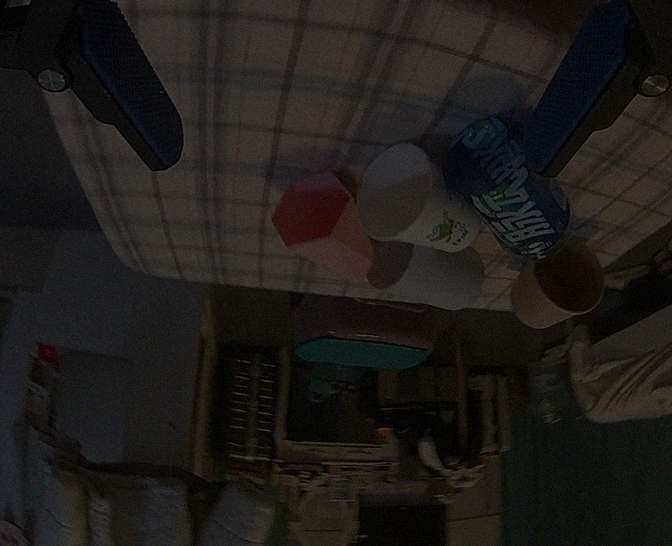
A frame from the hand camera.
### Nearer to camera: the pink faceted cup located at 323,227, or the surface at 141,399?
The pink faceted cup located at 323,227.

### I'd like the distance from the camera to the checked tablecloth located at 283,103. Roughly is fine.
Approx. 26 cm.

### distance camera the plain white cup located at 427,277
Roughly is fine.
Approx. 35 cm.

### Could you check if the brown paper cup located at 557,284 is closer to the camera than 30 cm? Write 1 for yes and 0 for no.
0

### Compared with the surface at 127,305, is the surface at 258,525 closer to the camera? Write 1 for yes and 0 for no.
1

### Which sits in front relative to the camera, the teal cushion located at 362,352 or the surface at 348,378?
The teal cushion located at 362,352.

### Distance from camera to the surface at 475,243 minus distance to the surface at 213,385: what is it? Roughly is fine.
Approx. -192 cm.

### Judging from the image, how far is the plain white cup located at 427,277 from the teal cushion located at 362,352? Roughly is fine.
Approx. 61 cm.

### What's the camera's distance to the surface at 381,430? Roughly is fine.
Approx. 197 cm.

